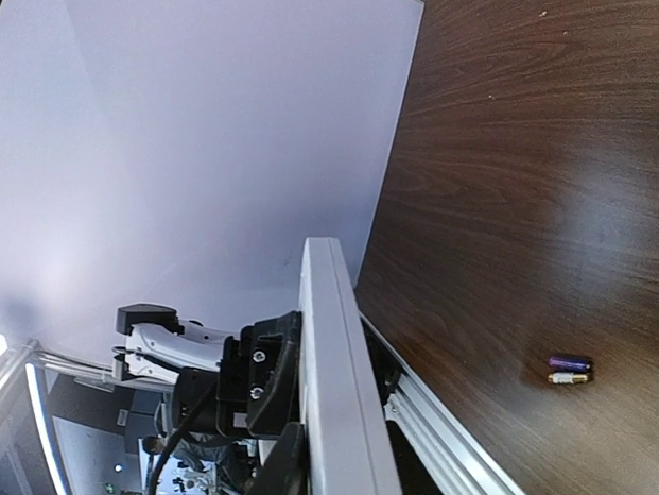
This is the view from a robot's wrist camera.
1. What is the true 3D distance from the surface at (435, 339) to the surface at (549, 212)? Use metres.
0.235
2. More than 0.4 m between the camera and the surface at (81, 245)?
yes
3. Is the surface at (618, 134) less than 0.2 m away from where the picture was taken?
no
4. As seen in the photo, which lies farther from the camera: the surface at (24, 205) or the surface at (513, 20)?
surface at (24, 205)
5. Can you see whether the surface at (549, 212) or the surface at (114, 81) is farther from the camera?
surface at (114, 81)
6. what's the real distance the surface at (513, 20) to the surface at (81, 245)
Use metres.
0.868
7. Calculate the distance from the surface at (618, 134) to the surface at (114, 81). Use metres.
0.798
